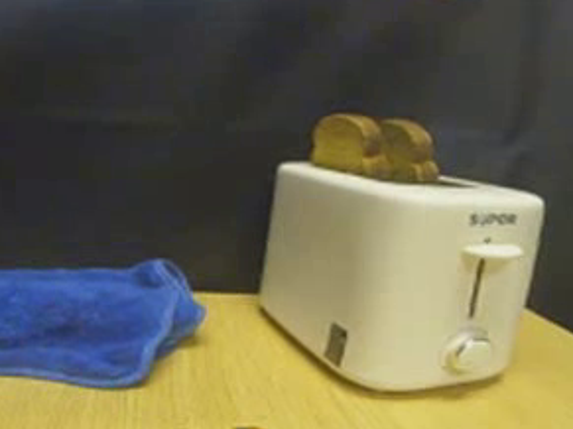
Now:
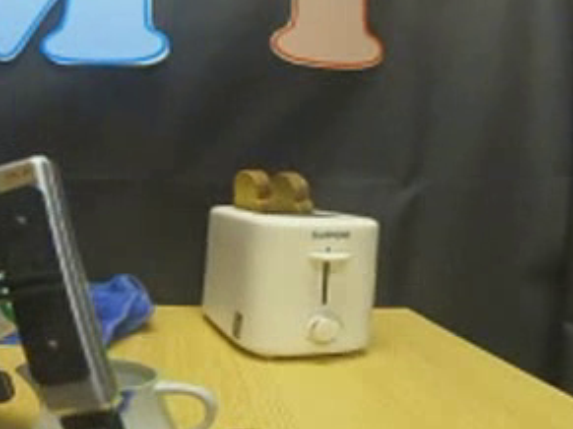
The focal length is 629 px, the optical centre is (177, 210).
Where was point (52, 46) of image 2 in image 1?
out of view
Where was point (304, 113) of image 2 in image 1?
[387, 46]
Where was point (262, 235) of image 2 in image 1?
[393, 216]
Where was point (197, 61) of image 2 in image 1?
out of view
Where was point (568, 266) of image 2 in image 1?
out of view
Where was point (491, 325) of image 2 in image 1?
out of view
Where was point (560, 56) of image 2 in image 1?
out of view
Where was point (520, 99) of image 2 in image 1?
out of view
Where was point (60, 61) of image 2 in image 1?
out of view
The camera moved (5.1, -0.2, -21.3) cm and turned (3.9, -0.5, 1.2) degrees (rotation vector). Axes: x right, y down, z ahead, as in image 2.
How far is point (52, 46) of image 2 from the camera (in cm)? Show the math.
In image 1: out of view, so can't triangulate
Depth by eye: about 73.1 cm
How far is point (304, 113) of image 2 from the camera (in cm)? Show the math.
In image 1: (387, 46)
Lens distortion: too large to triangulate
Depth by eye: about 76.8 cm
